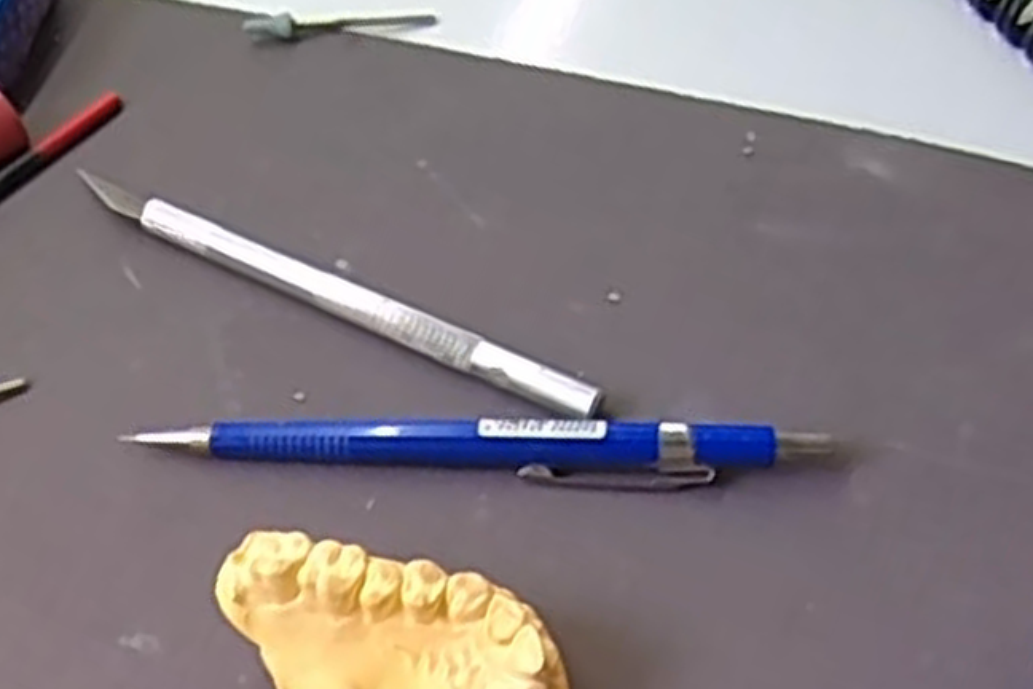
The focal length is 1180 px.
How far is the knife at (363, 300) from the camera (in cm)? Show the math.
Edge pixels: (90, 188), (600, 412)
Physical size across the line of sight ≈ 12.2 cm
Apparent size = √((600 - 90)² + (412 - 188)²) = 557 px
Depth = focal length · physical size / apparent size = 1180 · 12.2 / 557 = 25.8 cm
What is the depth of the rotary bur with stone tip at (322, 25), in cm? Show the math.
Edge pixels: (243, 25), (435, 25)
Physical size across the line of sight ≈ 5.0 cm
Apparent size = 435 - 243 = 192 px
Depth = focal length · physical size / apparent size = 1180 · 5.0 / 192 = 30.7 cm
